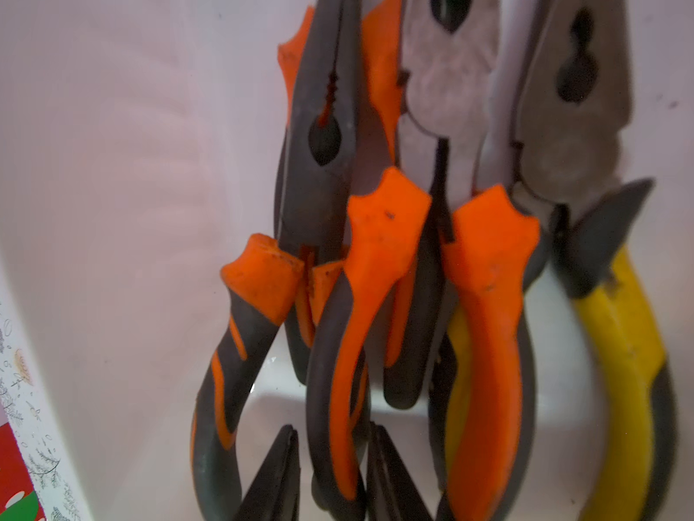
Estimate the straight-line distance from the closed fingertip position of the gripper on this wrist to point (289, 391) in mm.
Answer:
36

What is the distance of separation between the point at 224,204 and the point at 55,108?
5.0 centimetres

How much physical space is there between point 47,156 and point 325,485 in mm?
107

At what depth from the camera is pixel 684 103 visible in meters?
0.06

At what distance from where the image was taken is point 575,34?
65 millimetres

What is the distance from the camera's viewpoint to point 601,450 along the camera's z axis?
0.271ft

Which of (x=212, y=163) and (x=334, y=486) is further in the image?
(x=212, y=163)

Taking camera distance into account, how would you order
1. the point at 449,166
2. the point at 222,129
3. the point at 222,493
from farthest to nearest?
the point at 222,129 > the point at 222,493 > the point at 449,166

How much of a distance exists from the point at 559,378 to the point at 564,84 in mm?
72

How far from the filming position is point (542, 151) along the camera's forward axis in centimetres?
6.7

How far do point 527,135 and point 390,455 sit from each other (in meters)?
0.08

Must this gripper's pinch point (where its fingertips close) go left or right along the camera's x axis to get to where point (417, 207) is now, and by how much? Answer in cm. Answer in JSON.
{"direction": "right", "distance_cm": 1.7}

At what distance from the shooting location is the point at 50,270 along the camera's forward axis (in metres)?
0.07

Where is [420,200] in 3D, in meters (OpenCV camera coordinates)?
(0.015, -0.012, 0.061)

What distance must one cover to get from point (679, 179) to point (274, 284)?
0.315 feet

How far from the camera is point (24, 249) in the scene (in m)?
0.07

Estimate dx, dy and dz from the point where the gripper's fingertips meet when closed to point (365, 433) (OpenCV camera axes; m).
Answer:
(0.008, -0.002, -0.003)

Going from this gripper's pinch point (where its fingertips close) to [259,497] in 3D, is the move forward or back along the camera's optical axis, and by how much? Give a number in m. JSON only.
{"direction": "back", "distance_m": 0.030}

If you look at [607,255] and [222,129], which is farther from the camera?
[222,129]

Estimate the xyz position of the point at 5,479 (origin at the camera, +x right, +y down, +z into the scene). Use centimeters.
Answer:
(-35.1, 21.1, 28.2)

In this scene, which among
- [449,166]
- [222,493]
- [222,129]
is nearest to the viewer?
[449,166]

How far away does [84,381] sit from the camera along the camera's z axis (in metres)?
0.08

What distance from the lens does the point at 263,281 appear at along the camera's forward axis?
0.08 metres

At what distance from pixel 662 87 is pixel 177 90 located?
13.2 centimetres

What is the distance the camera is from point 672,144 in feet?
0.22

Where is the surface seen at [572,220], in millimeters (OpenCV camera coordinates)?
(51, -8, 67)
